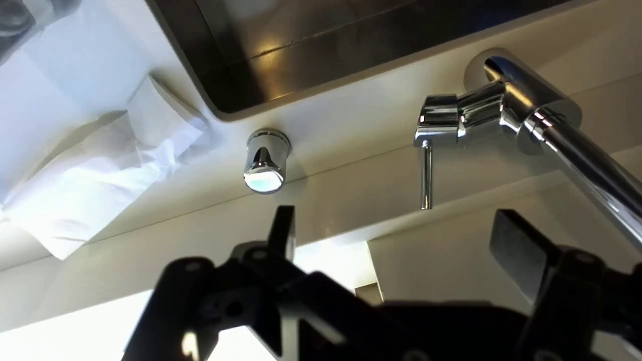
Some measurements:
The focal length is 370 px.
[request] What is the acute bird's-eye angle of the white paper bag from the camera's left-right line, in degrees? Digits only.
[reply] 35
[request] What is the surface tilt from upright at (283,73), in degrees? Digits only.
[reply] 18
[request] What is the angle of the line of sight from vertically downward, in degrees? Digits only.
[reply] 40
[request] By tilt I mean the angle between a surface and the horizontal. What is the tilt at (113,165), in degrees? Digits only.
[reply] 20
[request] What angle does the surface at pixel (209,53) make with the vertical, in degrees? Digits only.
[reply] 83
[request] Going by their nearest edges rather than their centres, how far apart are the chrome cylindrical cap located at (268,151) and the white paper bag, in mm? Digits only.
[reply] 39
